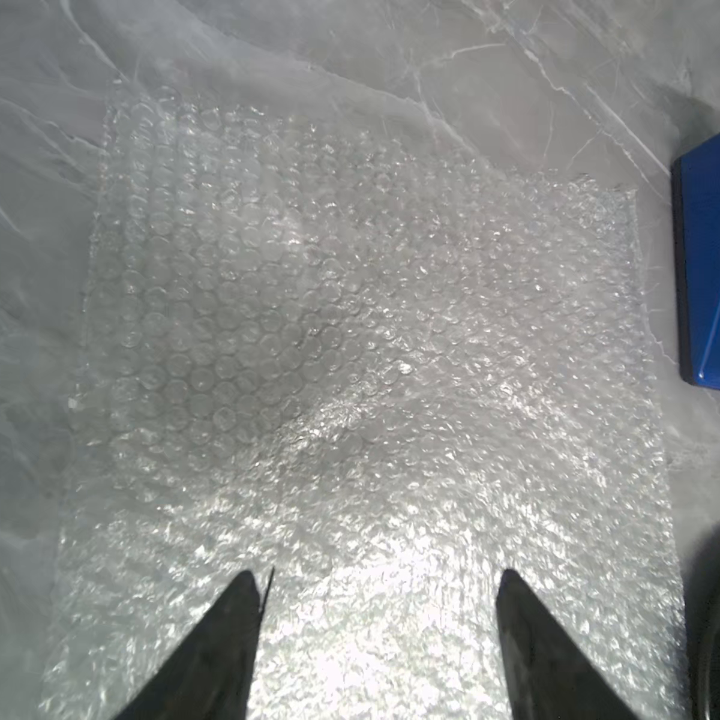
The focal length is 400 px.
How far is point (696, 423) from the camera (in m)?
0.257
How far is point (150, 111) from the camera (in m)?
0.184
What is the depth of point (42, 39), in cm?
17.8
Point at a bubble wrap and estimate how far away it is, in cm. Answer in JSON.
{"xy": [365, 411], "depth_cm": 19.0}
